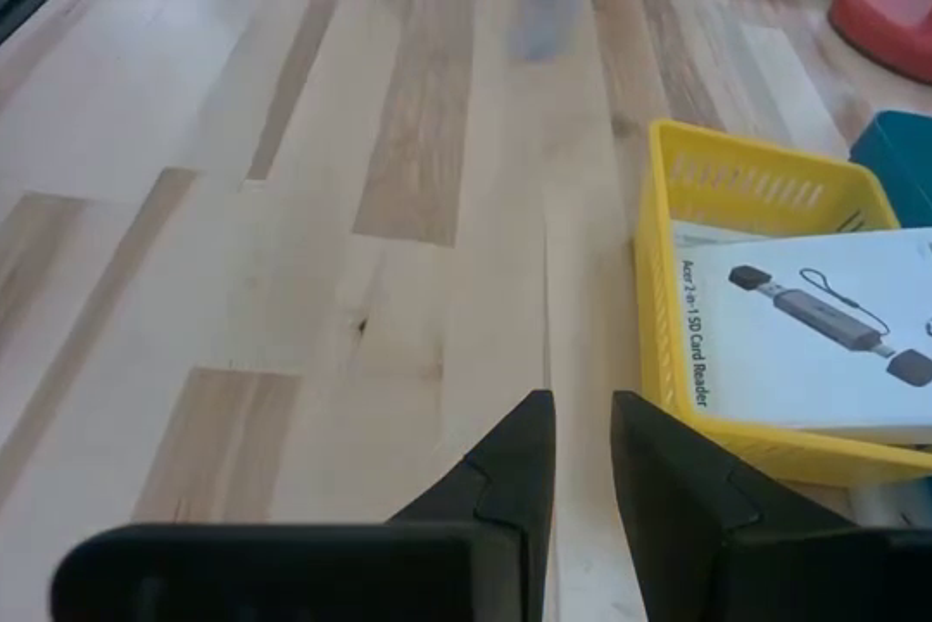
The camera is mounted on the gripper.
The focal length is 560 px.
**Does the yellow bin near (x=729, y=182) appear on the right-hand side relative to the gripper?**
yes

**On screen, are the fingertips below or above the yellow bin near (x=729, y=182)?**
below

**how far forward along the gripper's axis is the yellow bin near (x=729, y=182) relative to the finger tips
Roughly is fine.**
7in

